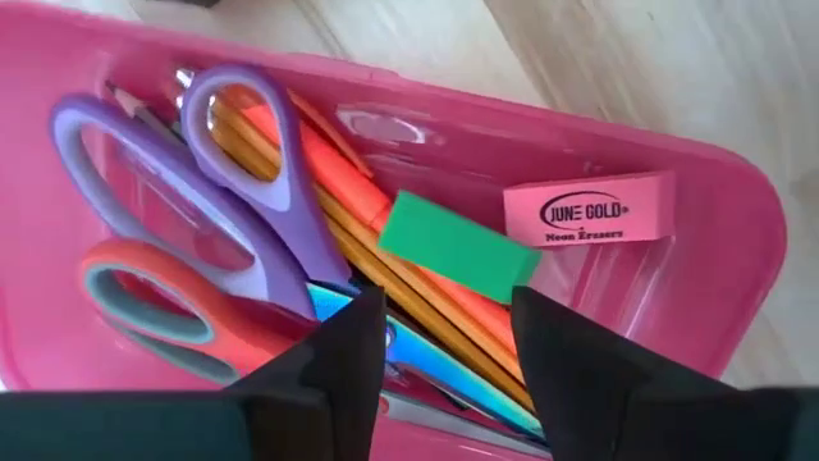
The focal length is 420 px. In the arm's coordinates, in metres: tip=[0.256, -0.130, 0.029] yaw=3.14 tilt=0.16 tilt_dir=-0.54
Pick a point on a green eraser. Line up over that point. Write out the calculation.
Green eraser: at (430, 236)
Going straight down, the gripper lands at: (454, 279)
Error right in the picture ≈ -0.007 m
Error up in the picture ≈ 0.014 m
Picture right, in the arm's axes = (cos(yaw), sin(yaw)) = (cos(3.14), sin(3.14)) = (-1.000, 0.002)
Picture up, in the arm's axes = (-sin(yaw), cos(yaw)) = (-0.002, -1.000)
Move = error right × picture right + error up × picture up = -0.007 × (-1.000, 0.002) + 0.014 × (-0.002, -1.000) = (0.007, -0.014) m
New position = tip + move = (0.256, -0.130) + (0.007, -0.014) = (0.263, -0.144) m
Distance to move = √(0.007² + (-0.014)²) = 0.016 m
Lined up before the move (within 0.02 m)? 0.016 < 0.02, so yes
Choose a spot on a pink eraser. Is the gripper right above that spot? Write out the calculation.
Pink eraser: at (612, 209)
Going straight down, the gripper lands at: (454, 279)
Error right in the picture ≈ 0.046 m
Error up in the picture ≈ 0.021 m
Picture right, in the arm's axes = (cos(yaw), sin(yaw)) = (cos(3.14), sin(3.14)) = (-1.000, 0.002)
Picture up, in the arm's axes = (-sin(yaw), cos(yaw)) = (-0.002, -1.000)
Move = error right × picture right + error up × picture up = 0.046 × (-1.000, 0.002) + 0.021 × (-0.002, -1.000) = (-0.046, -0.021) m
New position = tip + move = (0.256, -0.130) + (-0.046, -0.021) = (0.210, -0.151) m
Distance to move = √((-0.046)² + (-0.021)²) = 0.051 m
Lined up (within 0.02 m)? 0.051 ≥ 0.02, so no
